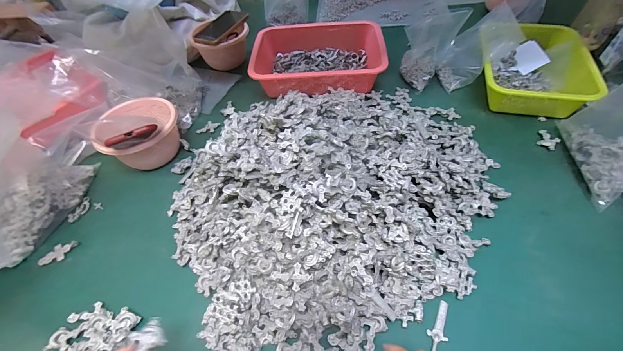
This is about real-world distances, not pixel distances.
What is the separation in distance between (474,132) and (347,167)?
335 millimetres

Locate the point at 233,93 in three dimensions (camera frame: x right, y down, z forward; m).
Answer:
(-0.192, -0.202, 0.719)

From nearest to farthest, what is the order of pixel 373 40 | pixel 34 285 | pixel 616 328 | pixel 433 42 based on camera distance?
pixel 616 328 → pixel 34 285 → pixel 433 42 → pixel 373 40

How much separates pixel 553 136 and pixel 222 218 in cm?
61.3

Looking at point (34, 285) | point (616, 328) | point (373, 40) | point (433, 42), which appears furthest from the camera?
point (373, 40)

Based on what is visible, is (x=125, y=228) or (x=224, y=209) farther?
(x=125, y=228)

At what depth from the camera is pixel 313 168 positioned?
39.6 cm

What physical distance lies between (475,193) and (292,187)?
30.2 cm

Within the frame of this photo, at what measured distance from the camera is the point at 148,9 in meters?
0.679

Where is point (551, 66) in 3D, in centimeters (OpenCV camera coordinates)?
(55.4, -25.2, 67.3)

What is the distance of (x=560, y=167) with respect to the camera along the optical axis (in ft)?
1.691

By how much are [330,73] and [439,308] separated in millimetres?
529

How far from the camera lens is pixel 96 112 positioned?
565 mm

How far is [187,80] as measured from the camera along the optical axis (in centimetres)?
68.7

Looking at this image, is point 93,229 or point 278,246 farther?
point 93,229

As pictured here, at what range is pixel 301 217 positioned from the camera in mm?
392

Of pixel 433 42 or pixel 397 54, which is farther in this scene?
pixel 397 54

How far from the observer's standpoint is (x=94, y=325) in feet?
1.289

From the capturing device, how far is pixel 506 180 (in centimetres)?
50.1

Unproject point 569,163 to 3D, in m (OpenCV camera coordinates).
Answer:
(0.460, -0.021, 0.518)

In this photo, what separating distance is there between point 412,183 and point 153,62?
1.969 ft

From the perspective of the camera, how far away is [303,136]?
405mm

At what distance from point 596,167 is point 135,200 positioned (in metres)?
0.797
